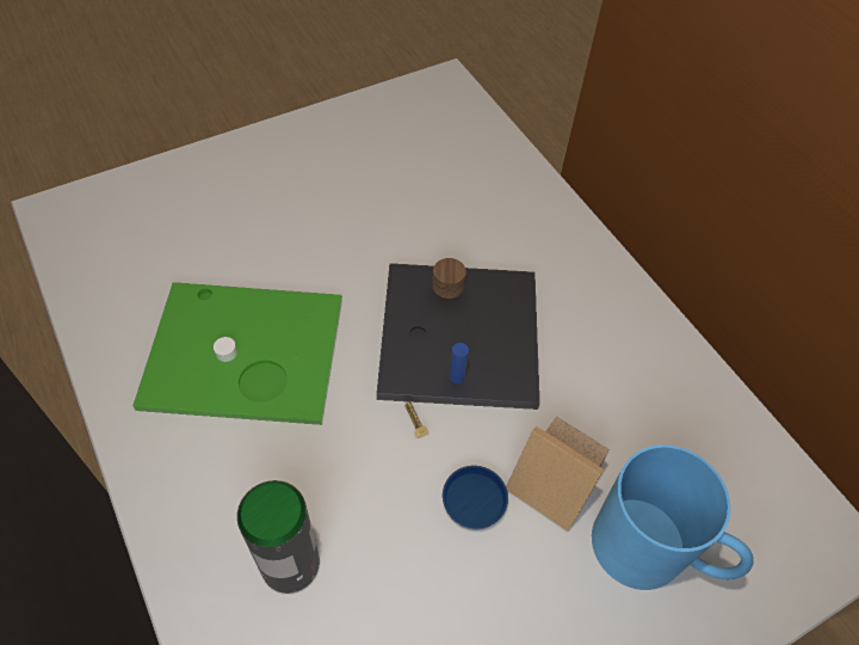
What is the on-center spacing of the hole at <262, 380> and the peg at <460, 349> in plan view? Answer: approximately 7.9in
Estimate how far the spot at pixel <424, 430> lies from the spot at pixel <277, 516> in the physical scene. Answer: approximately 8.5in
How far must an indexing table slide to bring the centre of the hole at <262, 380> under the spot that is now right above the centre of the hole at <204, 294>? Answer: approximately 5.3in
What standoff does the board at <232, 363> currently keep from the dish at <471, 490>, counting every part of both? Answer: approximately 5.5in
